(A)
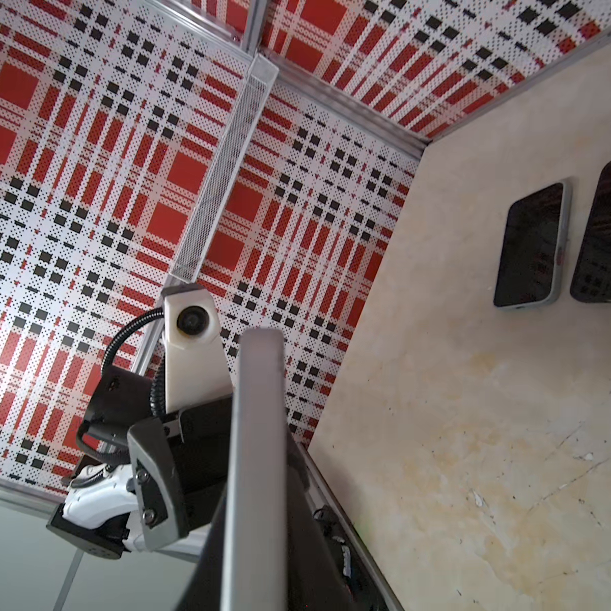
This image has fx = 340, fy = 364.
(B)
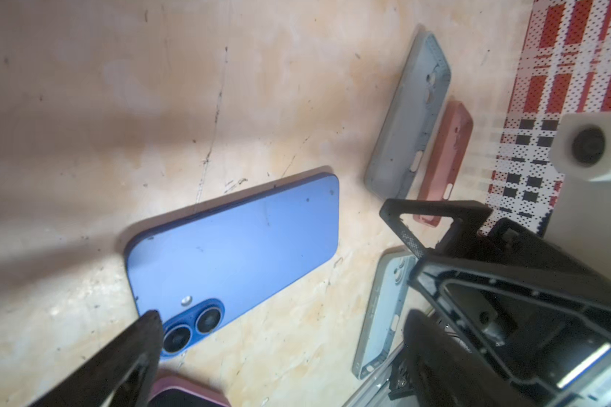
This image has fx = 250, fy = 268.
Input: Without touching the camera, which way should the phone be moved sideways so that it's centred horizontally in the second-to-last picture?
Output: Left
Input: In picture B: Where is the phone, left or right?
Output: Left
